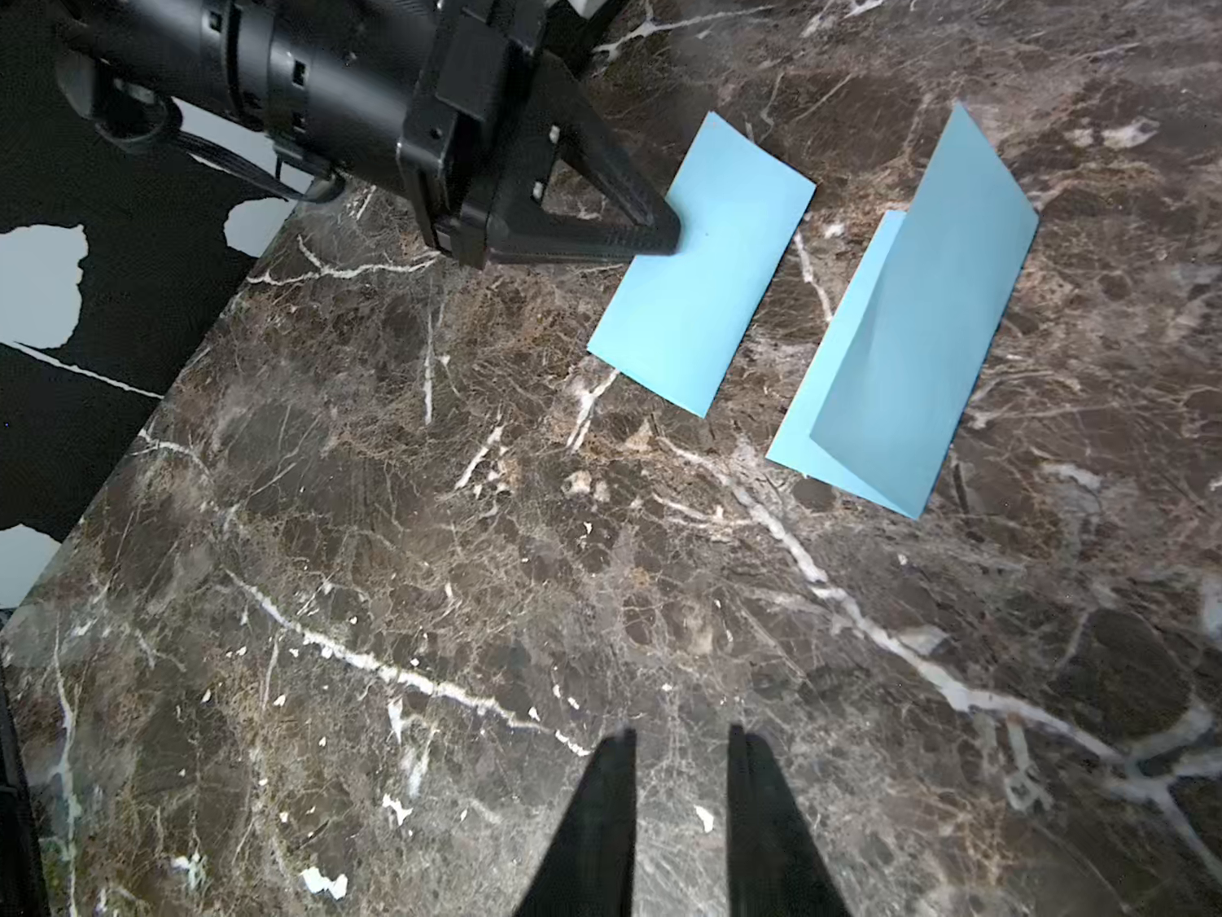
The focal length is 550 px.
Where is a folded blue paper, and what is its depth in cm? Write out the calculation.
Location: (702, 277)
Edges: (643, 385), (764, 151)
Size in the image = sqrt((764 - 643)^2 + (385 - 151)^2) = 263 px
True size: about 11.4 cm
Distance from the camera = focal length * true size / size in the image = 550 * 11.4 / 263 = 23.8 cm
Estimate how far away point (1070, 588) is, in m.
0.166
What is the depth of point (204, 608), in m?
0.354
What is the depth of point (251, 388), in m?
0.438
